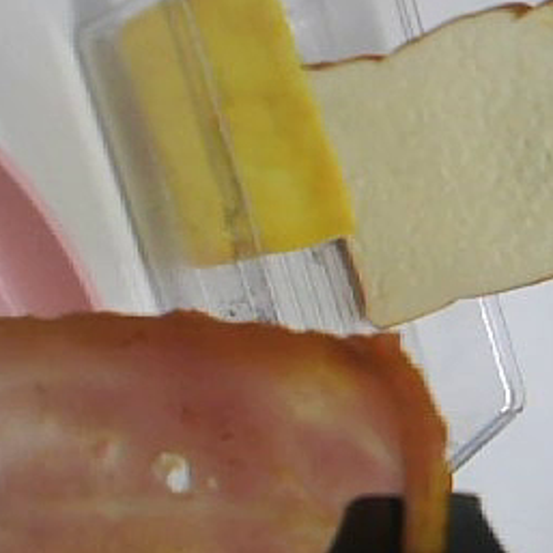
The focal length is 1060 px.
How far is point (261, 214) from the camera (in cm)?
30.8
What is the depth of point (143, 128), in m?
0.331
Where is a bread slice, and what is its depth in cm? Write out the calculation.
Location: (504, 149)
Edges: (460, 17), (539, 281)
Size in the image = sqrt((539 - 460)**2 + (281 - 17)**2) = 276 px
Real size ~ 10.0 cm
Depth = focal length * real size / size in the image = 1060 * 10.0 / 276 = 38.4 cm
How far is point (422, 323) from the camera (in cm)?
46.2
